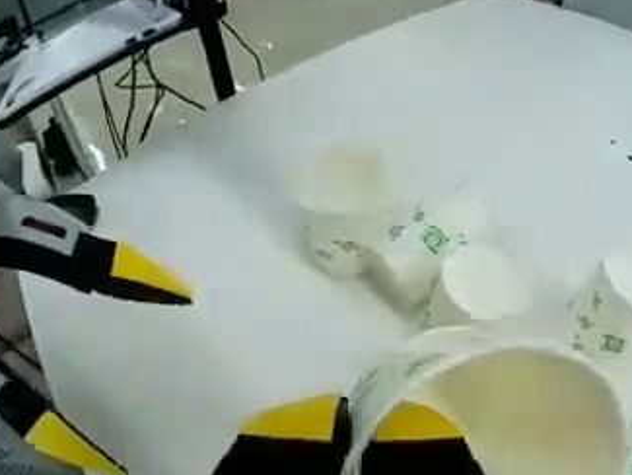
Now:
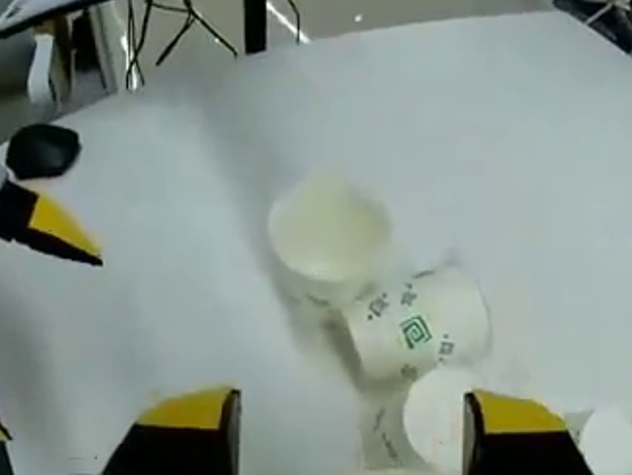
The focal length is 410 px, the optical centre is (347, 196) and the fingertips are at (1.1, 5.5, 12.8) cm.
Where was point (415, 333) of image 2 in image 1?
[434, 240]
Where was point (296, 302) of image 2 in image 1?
[329, 257]
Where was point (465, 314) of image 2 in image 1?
[472, 214]
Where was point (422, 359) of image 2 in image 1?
[446, 253]
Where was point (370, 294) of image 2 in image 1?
[389, 222]
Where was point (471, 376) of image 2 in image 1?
[494, 251]
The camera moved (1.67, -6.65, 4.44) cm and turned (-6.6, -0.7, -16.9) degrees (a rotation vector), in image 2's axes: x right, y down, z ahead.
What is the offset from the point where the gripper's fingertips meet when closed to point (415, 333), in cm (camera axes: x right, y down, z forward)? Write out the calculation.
In image 1: (434, 240)
Lens distortion: small
Corrected for the turn = (434, 240) rotated by (6.6, 0.7, 16.9) degrees = (429, 217)
Parallax in y = 217 − 333 = -116 px
Pixels from centre = 217 − 196 = 21 px
Depth = (focal length × move down − pixels from centre × move ahead) / parallax = (410 × (-6.65) − 21 × 4.44) / (-116) = (-2726.5 − 93.24) / (-116) = -2819.74 / (-116) = 24.3 cm
Right of the camera ≈ 4.2 cm
Down from the camera ≈ 8.5 cm
From the fingertips = (right, down, depth) − fingertips = (4.2, 8.5, 24.3) − (1.1, 5.5, 12.8) = (3.1, 3.0, 11.5) cm
Between the fingers? no
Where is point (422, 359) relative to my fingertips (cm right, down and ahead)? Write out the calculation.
In image 1: (446, 253)
Lens distortion: small
Corrected for the turn = (446, 253) rotated by (6.6, 0.7, 16.9) degrees = (436, 233)
Parallax in y = 233 − 359 = -126 px
Pixels from centre = 233 − 196 = 37 px
Depth = (focal length × move down − pixels from centre × move ahead) / parallax = (410 × (-6.65) − 37 × 4.44) / (-126) = (-2726.5 − 164.28) / (-126) = -2890.78 / (-126) = 22.9 cm
Right of the camera ≈ 4.5 cm
Down from the camera ≈ 9.7 cm
From the fingertips = (right, down, depth) − fingertips = (4.5, 9.7, 22.9) − (1.1, 5.5, 12.8) = (3.4, 4.2, 10.1) cm
Between the fingers? no
